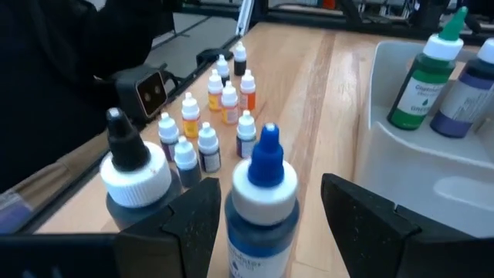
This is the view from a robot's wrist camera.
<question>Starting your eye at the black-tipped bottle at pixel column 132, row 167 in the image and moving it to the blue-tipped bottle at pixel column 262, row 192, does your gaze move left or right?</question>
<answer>right</answer>
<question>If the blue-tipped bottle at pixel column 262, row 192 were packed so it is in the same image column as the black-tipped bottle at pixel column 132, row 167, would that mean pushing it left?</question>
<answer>yes</answer>
